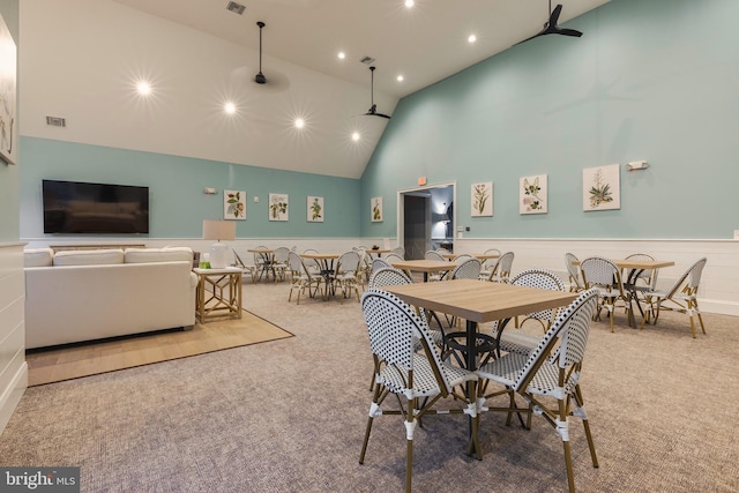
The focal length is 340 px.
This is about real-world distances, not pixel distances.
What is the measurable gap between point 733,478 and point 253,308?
498cm

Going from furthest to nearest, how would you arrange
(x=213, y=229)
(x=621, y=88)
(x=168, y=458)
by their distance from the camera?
(x=621, y=88) > (x=213, y=229) > (x=168, y=458)

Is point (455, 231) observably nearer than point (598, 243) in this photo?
No

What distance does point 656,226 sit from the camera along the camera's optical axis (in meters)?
5.12

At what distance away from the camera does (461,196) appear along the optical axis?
7859 millimetres

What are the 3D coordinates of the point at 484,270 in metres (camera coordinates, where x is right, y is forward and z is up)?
(2.11, 6.24, -0.44)

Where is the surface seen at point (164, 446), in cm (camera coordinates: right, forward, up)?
(-109, 181, -106)

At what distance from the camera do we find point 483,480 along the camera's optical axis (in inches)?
60.8

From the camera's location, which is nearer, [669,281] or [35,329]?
[35,329]

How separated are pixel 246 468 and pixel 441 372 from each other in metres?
1.05

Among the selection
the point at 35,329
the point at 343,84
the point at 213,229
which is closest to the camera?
the point at 35,329

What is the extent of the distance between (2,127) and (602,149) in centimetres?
709

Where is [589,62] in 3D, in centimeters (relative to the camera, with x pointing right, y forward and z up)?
(374, 578, 312)

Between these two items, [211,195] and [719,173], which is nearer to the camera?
[719,173]

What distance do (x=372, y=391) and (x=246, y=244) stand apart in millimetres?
7459

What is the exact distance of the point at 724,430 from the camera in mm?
1947

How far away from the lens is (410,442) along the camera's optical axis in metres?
1.44

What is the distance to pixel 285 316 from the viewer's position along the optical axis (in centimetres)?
464

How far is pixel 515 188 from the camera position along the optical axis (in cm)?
681

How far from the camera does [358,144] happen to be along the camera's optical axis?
33.0ft

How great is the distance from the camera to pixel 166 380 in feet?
8.62

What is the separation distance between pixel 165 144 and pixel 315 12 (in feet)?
15.2

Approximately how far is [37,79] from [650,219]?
10.4 m
